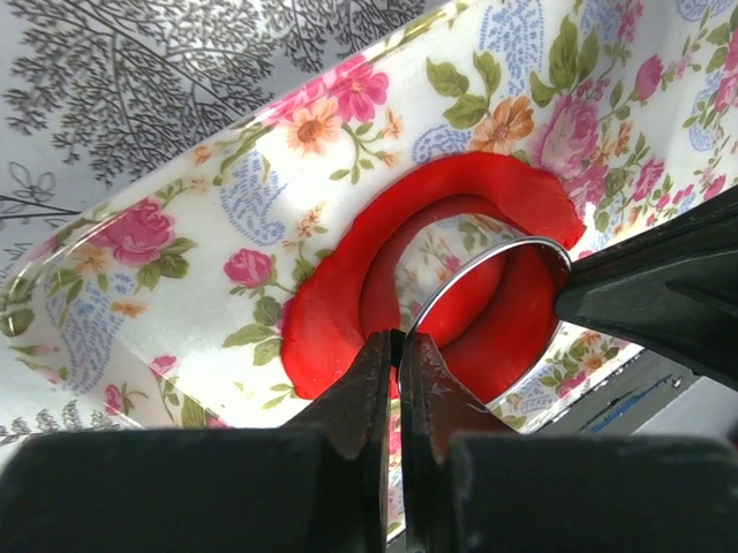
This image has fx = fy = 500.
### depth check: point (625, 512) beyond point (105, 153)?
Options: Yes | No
No

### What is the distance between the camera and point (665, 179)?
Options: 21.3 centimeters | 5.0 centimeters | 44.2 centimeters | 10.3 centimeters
21.3 centimeters

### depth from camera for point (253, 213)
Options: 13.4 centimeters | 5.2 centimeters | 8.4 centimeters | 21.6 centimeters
13.4 centimeters

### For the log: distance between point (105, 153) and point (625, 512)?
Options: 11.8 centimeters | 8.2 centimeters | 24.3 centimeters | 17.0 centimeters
11.8 centimeters

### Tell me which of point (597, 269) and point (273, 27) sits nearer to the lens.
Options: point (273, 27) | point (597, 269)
point (273, 27)

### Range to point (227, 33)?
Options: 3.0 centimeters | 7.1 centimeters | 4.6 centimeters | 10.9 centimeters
10.9 centimeters

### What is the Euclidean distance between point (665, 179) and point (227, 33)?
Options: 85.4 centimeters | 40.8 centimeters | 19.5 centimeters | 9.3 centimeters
19.5 centimeters

